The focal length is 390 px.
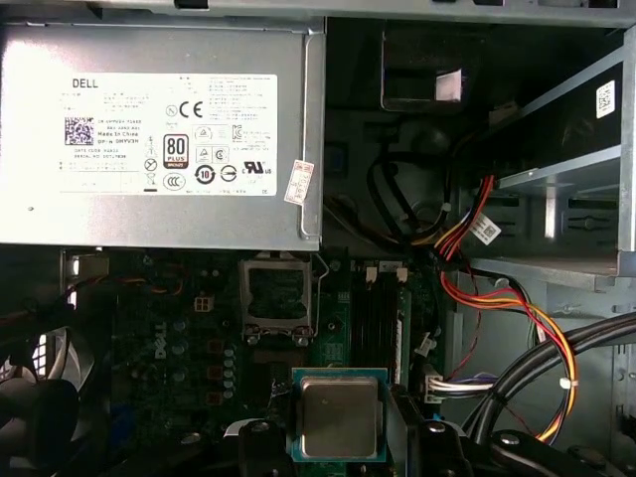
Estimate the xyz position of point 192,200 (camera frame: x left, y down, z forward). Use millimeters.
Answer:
(44, -15, 138)

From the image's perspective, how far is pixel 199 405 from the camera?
0.280 meters

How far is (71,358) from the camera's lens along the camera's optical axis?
0.708ft

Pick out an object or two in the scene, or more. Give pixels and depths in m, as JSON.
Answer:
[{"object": "power supply", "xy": [160, 130], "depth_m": 0.137}]

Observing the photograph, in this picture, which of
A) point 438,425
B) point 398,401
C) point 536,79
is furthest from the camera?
point 536,79

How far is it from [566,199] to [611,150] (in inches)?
6.09

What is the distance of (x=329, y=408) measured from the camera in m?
0.152

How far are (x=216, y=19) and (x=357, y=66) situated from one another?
75 mm

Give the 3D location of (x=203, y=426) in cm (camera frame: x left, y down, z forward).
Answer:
(8.3, 13.2, 28.0)

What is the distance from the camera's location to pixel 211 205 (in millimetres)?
138

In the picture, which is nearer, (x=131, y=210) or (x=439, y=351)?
(x=131, y=210)

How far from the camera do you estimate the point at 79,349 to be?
215 millimetres

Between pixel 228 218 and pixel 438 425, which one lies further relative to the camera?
pixel 228 218

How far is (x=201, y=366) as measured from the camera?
27.9 centimetres

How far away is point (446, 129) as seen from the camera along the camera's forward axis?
29.1cm

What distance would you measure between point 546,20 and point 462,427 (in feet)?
0.687

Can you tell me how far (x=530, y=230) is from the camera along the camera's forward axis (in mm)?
289

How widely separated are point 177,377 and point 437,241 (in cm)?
20.6
